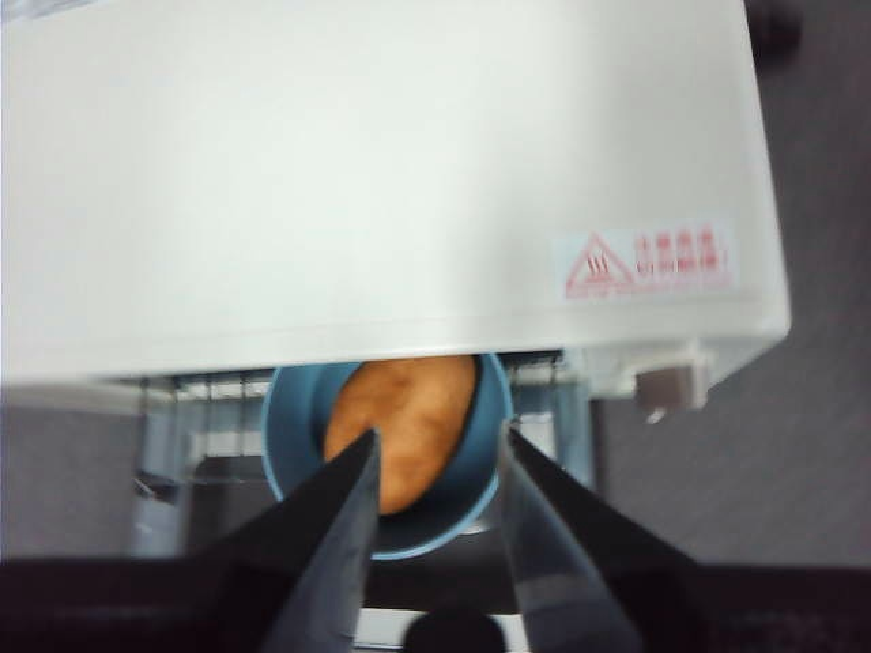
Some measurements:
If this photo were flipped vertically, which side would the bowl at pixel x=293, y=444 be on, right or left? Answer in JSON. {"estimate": "left"}
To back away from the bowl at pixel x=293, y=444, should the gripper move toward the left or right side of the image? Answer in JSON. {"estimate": "right"}
